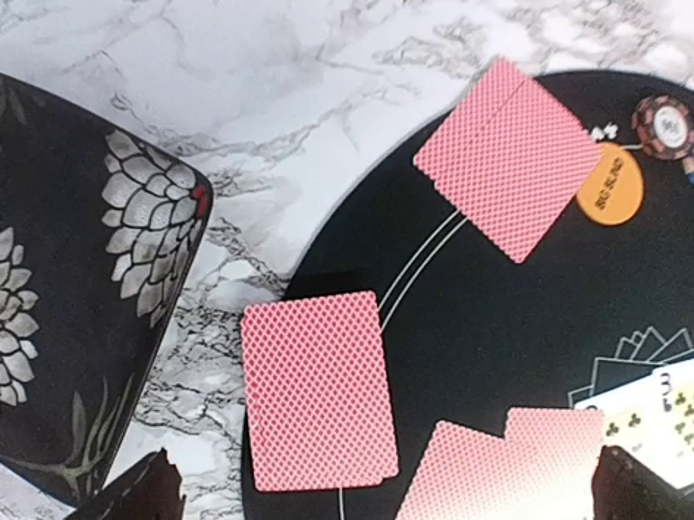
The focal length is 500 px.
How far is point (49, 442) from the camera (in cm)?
20.7
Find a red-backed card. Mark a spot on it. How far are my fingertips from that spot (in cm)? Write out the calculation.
Where the fingertips would meet: at (384, 485), depth ≈ 9.3 cm
Red-backed card: at (320, 419), depth ≈ 22.8 cm
Forward = object depth − fingertip depth = 22.8 − 9.3 = 13.5 cm
Right of the fingertips ≈ -3.0 cm
Down from the fingertips ≈ 4.0 cm
Total distance = √(forward² + right² + down²) = √(13.5² + (-3.0)² + 4.0²) = 14.4 cm
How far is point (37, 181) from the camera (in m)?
0.227
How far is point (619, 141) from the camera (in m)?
0.279
